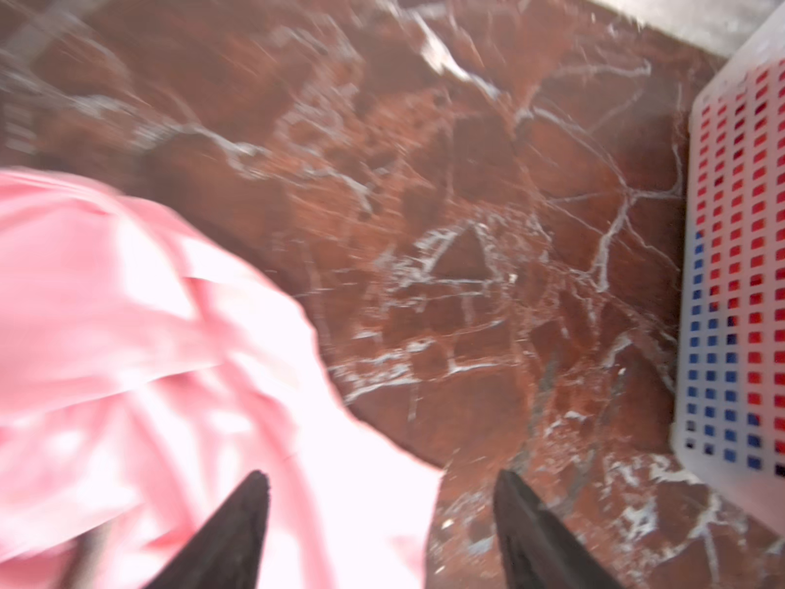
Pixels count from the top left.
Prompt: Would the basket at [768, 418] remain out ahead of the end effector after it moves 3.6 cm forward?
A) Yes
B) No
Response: A

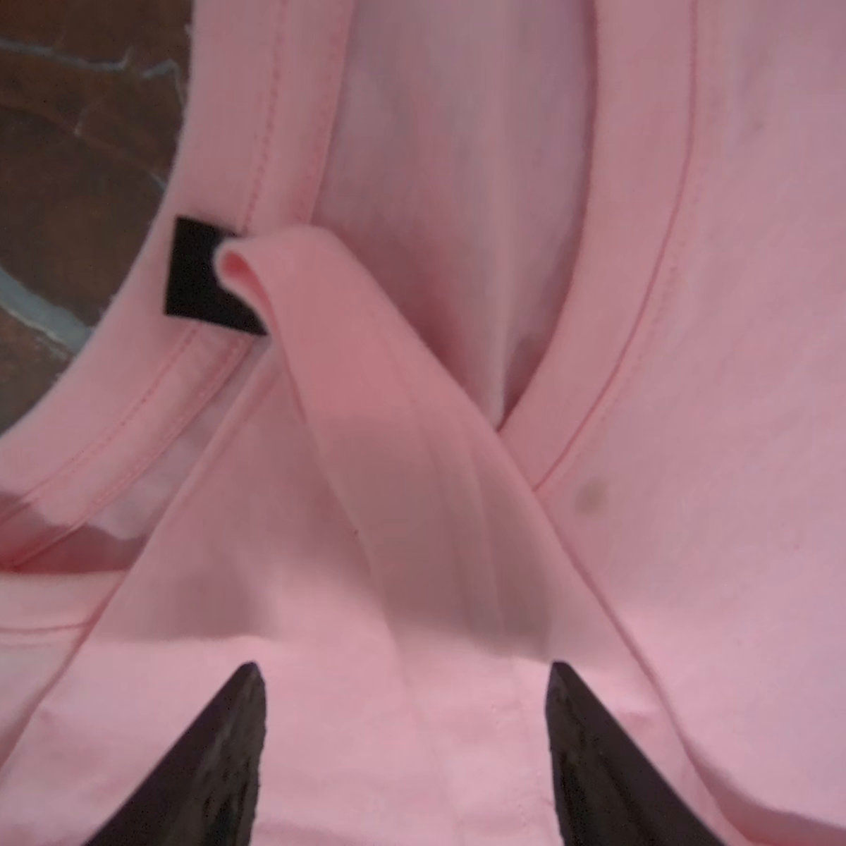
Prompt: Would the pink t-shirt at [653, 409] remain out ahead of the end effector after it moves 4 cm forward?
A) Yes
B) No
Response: B

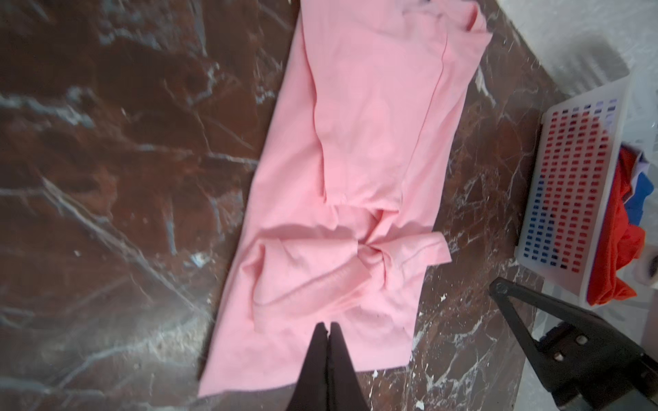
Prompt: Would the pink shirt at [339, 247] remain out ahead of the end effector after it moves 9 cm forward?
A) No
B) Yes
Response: B

